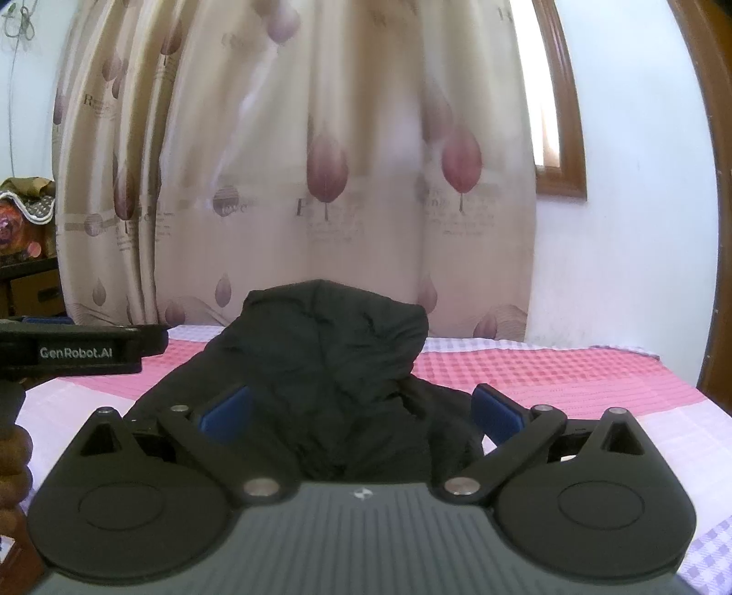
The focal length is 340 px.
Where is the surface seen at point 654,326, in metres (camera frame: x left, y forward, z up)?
(-0.694, 0.624, -0.035)

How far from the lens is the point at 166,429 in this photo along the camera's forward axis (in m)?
0.071

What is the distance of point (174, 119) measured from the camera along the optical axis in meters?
0.652

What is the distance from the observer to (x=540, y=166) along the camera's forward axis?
619 mm

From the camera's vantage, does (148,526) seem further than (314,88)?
No

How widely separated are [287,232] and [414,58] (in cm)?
48.5

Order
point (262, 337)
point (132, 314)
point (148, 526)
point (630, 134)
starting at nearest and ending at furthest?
point (148, 526)
point (262, 337)
point (630, 134)
point (132, 314)

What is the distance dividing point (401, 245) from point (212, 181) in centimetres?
48.8

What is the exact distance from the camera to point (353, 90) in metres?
0.613

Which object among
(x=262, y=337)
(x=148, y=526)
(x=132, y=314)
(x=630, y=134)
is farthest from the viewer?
(x=132, y=314)

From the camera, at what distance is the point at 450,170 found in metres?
0.612

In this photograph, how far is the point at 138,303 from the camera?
2.576ft

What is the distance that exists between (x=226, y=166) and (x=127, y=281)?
41.5 cm

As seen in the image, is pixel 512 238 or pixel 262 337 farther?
pixel 512 238

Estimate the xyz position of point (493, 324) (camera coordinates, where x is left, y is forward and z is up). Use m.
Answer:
(-0.269, 0.713, -0.026)

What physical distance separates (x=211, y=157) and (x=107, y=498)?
854 mm

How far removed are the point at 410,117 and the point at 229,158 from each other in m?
0.434

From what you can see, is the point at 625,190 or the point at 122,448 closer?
the point at 122,448

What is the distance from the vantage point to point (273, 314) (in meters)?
0.337

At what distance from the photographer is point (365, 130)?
645 mm

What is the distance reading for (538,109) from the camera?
590 millimetres

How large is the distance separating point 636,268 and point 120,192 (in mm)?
1310

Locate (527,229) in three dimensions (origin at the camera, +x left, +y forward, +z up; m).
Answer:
(-0.326, 0.643, 0.171)
